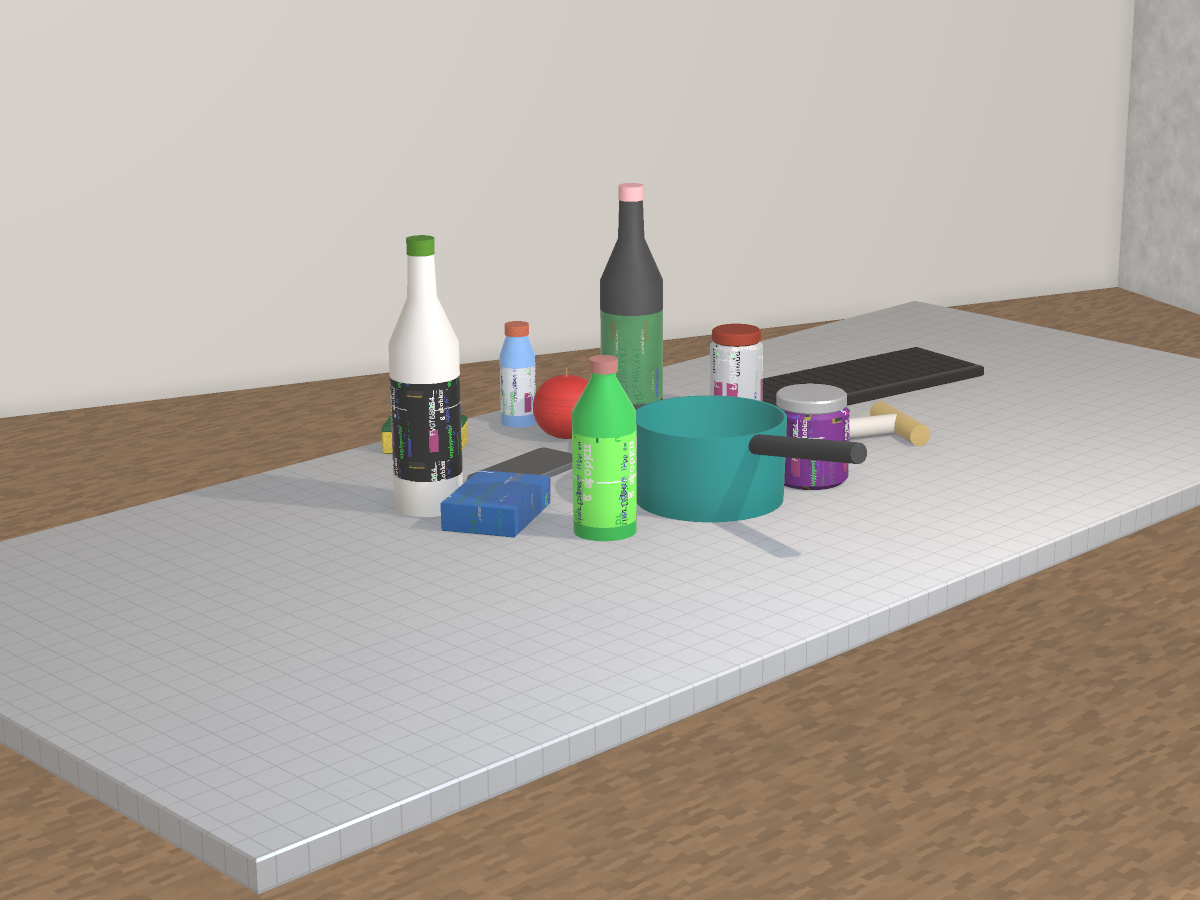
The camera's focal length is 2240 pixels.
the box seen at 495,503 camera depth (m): 2.38
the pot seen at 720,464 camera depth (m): 2.39
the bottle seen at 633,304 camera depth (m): 2.68
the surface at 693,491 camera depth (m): 2.41
